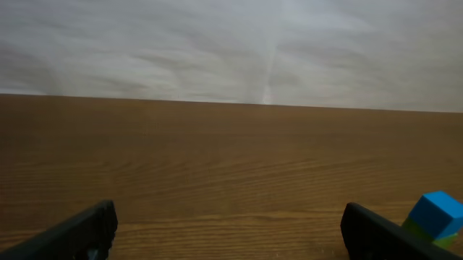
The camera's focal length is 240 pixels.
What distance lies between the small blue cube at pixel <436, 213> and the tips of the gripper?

About 30.1 cm straight-line.

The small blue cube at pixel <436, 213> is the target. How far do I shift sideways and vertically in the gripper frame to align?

Move the gripper 23.3 cm to the right and 13.0 cm down.

